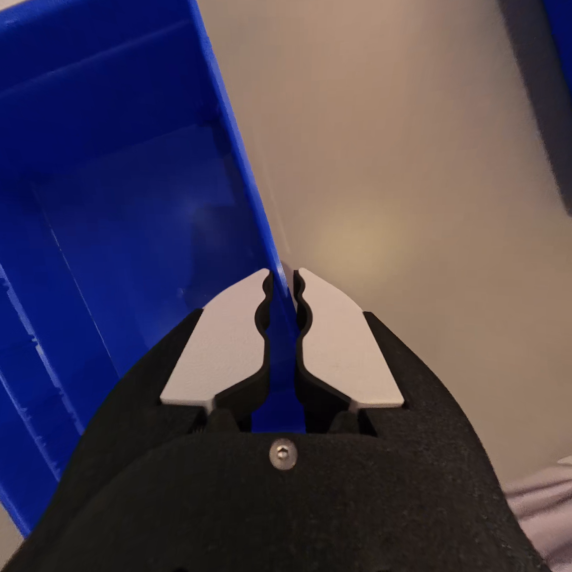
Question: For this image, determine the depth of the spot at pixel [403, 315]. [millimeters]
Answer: It's 227 mm away.

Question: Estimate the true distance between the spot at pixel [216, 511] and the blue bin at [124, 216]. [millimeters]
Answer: The distance is about 233 mm.

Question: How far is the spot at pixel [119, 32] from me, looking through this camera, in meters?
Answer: Estimated at 0.118 m.

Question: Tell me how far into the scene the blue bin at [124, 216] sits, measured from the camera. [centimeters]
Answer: About 20.8 cm.

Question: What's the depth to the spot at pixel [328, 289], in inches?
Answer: Looks like 4.3 in.

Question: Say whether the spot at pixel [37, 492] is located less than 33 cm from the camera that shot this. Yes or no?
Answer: yes

